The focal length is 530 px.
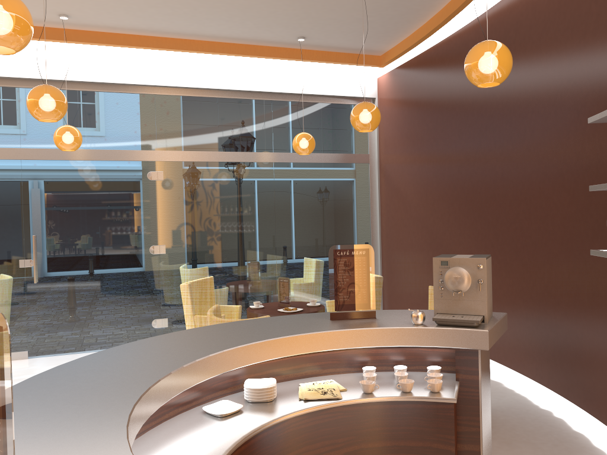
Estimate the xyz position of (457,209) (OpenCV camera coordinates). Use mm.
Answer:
(1818, -214, 6213)

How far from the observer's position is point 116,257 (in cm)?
694

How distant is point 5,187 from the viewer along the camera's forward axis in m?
6.51

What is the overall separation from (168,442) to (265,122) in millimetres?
6055

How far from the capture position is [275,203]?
25.1 feet

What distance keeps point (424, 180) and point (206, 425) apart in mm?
5333

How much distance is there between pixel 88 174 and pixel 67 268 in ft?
4.08

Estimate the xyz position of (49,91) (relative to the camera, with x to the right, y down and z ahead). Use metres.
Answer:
(-1.97, -1.05, 4.07)

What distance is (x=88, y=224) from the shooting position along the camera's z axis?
682cm

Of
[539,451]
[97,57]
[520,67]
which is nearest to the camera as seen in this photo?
[539,451]

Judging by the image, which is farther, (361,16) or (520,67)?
(361,16)

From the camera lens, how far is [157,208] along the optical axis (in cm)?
712

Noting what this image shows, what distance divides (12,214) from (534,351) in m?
6.14

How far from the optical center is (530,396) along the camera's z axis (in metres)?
4.76

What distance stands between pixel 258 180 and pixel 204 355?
5.49m

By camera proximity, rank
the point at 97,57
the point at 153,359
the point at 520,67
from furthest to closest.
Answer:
the point at 97,57, the point at 520,67, the point at 153,359

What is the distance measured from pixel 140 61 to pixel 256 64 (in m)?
1.59

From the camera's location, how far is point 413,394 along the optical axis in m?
2.49

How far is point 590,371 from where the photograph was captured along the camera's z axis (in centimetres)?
402

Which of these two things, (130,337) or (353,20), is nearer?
(353,20)

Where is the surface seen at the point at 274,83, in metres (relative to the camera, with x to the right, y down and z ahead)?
(-0.41, -2.08, 7.56)

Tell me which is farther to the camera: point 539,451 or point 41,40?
point 41,40

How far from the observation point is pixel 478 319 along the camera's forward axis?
8.56 feet
